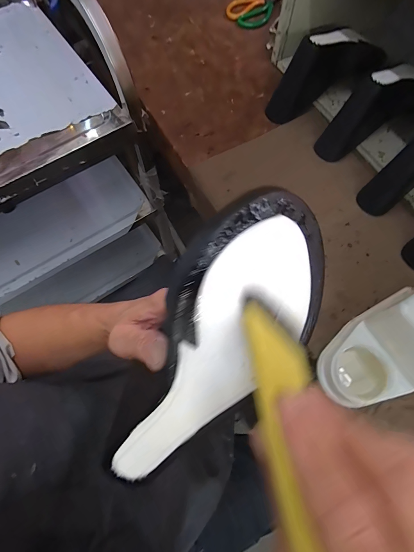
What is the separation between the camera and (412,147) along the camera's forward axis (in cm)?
44.1

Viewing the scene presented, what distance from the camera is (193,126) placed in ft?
1.876

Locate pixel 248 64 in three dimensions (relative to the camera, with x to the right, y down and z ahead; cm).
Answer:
(9.0, -45.4, 63.8)

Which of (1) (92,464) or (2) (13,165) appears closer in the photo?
(1) (92,464)

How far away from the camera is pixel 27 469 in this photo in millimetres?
219

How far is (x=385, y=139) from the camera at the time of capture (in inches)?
21.67

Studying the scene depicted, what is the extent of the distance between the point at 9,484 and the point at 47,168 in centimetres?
46.1

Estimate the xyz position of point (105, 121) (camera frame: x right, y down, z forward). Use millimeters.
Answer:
(-180, -273, 526)

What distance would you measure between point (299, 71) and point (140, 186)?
392mm

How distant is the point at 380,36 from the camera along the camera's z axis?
0.692m

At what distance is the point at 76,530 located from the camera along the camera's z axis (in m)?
0.213

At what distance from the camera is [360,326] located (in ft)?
1.309

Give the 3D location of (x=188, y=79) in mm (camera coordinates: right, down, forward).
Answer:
(-38, -411, 619)

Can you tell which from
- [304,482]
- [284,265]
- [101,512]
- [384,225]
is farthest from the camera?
[384,225]

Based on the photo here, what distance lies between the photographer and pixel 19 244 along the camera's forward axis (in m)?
0.759

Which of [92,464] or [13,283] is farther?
[13,283]

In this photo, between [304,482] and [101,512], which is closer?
[304,482]

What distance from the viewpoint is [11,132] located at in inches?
20.85

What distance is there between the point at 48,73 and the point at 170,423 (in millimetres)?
688

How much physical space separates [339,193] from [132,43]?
0.558 m

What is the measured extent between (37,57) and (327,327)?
75.2 centimetres

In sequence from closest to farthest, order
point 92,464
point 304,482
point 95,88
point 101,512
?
point 304,482, point 101,512, point 92,464, point 95,88

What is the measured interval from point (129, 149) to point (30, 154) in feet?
0.572
